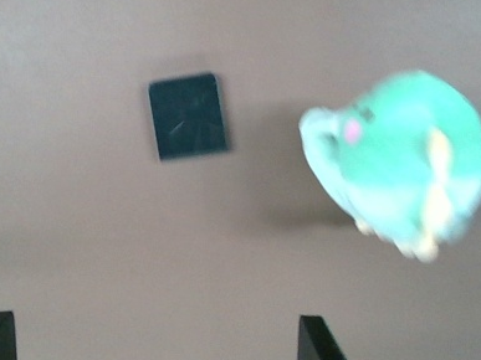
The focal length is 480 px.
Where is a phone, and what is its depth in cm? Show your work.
Pixel: (190, 116)
Endpoints: (182, 76), (195, 157)
Span in the image = √((195 − 182)² + (157 − 76)²) = 82 px
Real span ≈ 8.6 cm
Depth = focal length × real span ÷ span in the image = 480 × 8.6 ÷ 82 = 50.3 cm
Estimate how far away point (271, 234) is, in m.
0.518
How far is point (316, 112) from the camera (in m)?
0.484
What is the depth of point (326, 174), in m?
0.440
